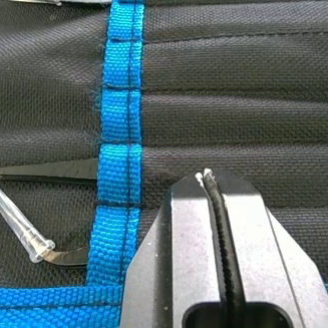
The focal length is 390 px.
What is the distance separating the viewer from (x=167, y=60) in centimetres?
12.4

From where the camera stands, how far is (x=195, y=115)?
11.6 centimetres

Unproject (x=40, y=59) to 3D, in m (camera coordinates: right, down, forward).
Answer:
(-0.040, -0.034, 0.127)

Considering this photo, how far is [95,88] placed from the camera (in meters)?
0.122

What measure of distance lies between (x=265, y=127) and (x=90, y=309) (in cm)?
6.8

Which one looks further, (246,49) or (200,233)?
(246,49)

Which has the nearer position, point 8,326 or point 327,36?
point 8,326

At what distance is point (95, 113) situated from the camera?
11.8 centimetres

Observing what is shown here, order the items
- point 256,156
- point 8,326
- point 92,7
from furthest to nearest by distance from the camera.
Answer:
point 92,7
point 256,156
point 8,326

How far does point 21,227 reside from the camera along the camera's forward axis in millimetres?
102

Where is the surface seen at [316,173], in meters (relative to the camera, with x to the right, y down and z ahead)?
(0.042, 0.002, 0.108)

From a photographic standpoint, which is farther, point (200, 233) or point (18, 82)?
point (18, 82)

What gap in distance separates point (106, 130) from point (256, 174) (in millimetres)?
44

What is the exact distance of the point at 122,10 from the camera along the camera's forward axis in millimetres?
138

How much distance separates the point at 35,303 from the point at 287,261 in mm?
60

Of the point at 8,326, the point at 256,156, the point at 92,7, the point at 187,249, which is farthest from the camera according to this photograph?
the point at 92,7

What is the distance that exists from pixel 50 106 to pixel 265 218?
7.7 centimetres

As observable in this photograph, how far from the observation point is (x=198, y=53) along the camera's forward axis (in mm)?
124

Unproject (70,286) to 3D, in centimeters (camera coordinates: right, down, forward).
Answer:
(-2.3, 3.0, 9.6)

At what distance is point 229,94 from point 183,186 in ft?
0.144

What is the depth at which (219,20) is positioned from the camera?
0.132 metres

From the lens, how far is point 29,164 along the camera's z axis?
112mm

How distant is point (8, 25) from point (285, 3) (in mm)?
100
